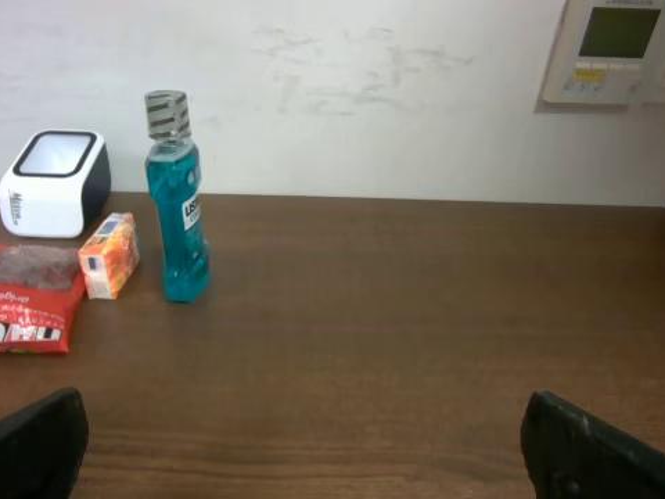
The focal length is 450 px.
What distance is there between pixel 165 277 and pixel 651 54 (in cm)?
63.9

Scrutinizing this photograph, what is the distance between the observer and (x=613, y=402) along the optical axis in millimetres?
338

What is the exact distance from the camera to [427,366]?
355 mm

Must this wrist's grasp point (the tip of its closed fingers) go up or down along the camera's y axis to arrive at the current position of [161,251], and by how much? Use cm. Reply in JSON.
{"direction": "up", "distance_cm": 3.2}

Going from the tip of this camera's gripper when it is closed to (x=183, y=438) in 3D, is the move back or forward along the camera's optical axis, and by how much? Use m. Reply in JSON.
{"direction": "forward", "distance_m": 0.182}

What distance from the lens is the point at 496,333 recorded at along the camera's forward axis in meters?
0.398

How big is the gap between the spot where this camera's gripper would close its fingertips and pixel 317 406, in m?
0.228

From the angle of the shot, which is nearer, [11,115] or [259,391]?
[259,391]

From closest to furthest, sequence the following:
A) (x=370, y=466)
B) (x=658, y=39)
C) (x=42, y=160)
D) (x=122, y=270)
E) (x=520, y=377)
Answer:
(x=370, y=466), (x=520, y=377), (x=122, y=270), (x=42, y=160), (x=658, y=39)

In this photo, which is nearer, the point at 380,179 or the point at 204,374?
the point at 204,374

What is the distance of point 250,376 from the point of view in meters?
0.329

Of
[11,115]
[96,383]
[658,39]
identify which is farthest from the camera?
[658,39]

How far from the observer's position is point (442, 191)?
654 millimetres

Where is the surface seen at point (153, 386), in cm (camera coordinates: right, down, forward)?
(-12.8, 9.7, 31.1)

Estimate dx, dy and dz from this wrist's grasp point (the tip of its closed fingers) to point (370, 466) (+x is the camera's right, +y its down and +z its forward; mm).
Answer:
(29, 97, 180)

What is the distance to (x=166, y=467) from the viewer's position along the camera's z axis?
0.851ft

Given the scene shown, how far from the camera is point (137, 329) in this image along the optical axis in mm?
362

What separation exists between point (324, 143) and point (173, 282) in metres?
0.302

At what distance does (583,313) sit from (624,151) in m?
0.338

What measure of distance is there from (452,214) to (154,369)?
43.4 centimetres

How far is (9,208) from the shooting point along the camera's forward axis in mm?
456

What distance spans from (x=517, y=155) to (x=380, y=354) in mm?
409

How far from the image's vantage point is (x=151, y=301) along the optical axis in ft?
1.293

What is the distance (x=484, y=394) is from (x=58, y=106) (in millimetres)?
575

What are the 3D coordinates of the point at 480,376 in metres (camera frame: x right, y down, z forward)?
(0.112, 0.096, 0.350)

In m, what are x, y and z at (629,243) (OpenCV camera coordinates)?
(0.368, -0.008, 0.581)

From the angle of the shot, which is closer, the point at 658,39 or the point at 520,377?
the point at 520,377
